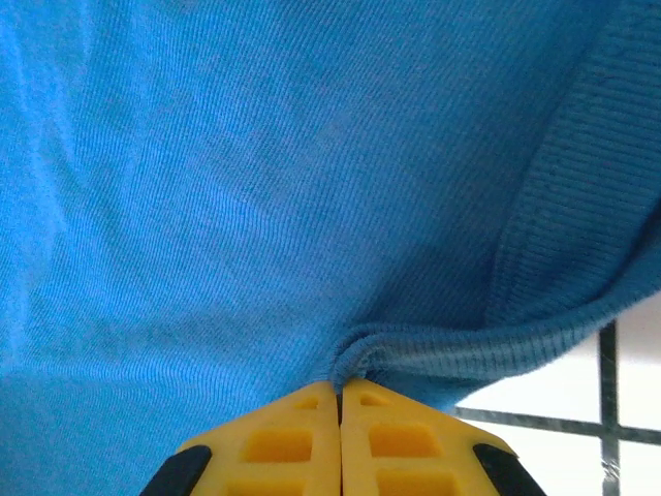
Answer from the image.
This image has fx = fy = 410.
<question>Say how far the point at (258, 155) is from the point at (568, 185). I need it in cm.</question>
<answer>7.9 cm</answer>
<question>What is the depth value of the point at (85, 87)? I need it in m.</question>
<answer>0.140 m</answer>
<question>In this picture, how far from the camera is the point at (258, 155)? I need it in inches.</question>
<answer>4.6 in</answer>
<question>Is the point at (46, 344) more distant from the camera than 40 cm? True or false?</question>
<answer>false</answer>
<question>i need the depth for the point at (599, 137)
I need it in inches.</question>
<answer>3.3 in</answer>
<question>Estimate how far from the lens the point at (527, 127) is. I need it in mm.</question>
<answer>95 mm</answer>
